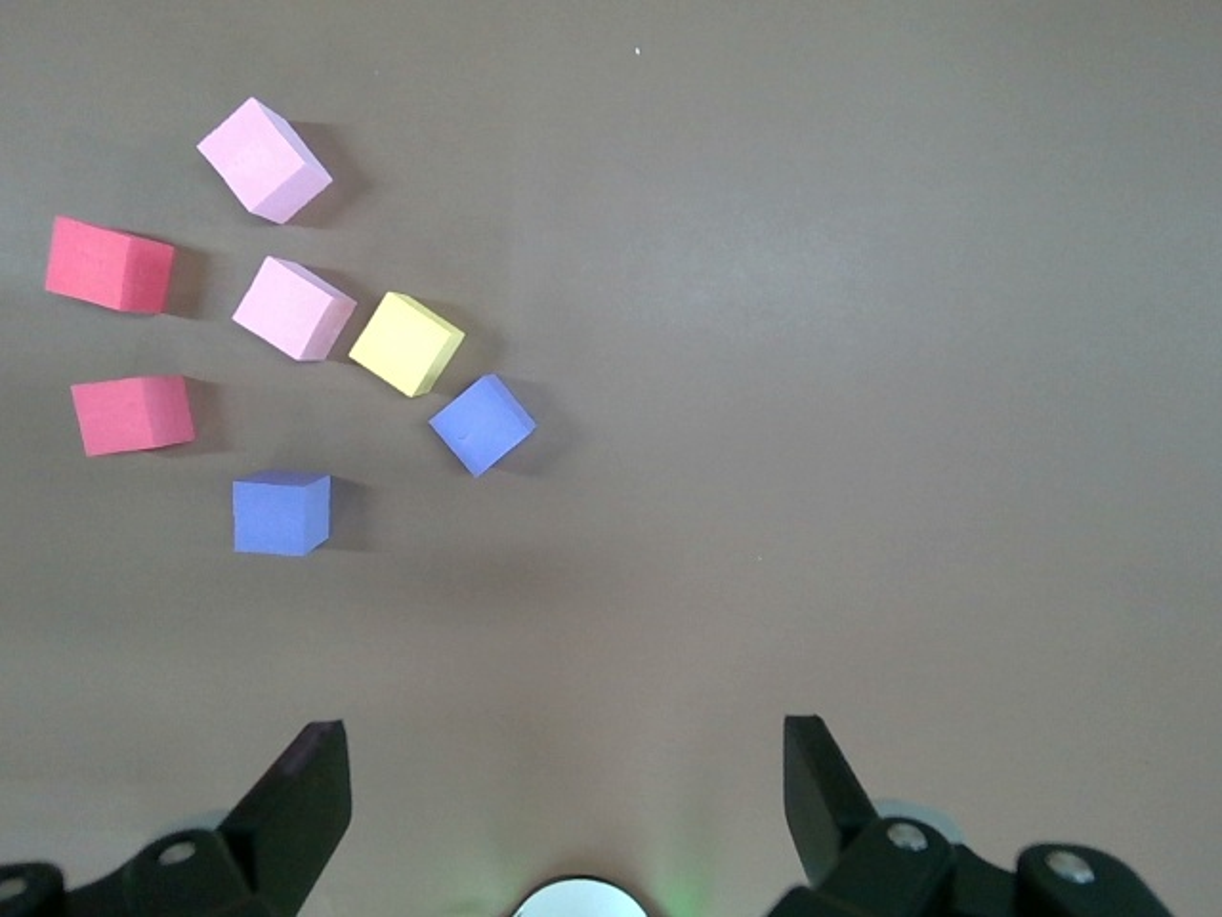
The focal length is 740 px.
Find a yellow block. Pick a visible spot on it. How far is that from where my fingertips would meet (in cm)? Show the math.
Where the fingertips would meet: pixel (566, 730), depth ≈ 16.4 cm
Yellow block: pixel (405, 344), depth ≈ 59.5 cm
Ahead = object depth − fingertip depth = 59.5 − 16.4 = 43.1 cm
Right of the fingertips ≈ -15.8 cm
Down from the fingertips ≈ -15.4 cm
Total distance = √(ahead² + right² + down²) = √(43.1² + (-15.8)² + (-15.4)²) = 48.4 cm
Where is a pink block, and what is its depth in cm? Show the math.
Location: (291, 306)
Edges: (273, 343), (316, 275)
Apparent size = √((316 − 273)² + (343 − 275)²) = 80 px
Actual size ≈ 6.5 cm
Distance from the camera = focal length × actual size / apparent size = 740 × 6.5 / 80 = 60.1 cm
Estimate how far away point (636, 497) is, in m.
0.675
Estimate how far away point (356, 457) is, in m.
0.669
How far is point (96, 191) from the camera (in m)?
0.635
